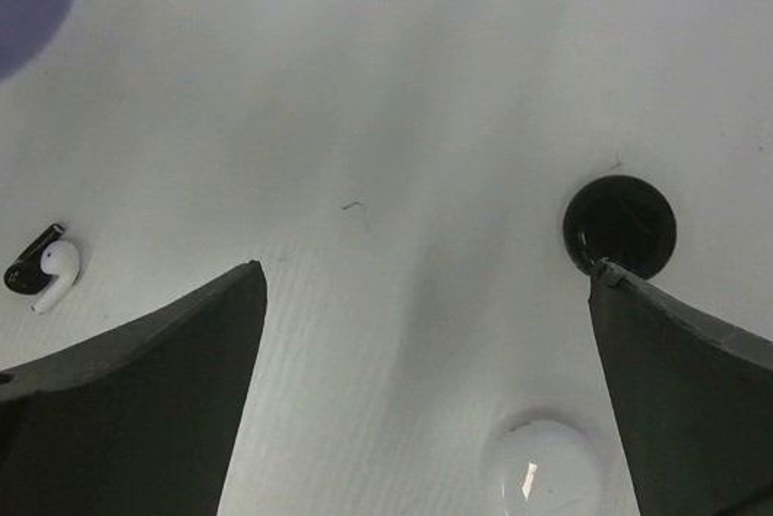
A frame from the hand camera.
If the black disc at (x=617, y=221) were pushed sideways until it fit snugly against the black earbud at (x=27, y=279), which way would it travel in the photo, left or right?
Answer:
left
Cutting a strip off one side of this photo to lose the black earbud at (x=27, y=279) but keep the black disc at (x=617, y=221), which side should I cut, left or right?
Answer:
left
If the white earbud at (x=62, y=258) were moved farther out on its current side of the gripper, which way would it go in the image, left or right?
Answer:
left
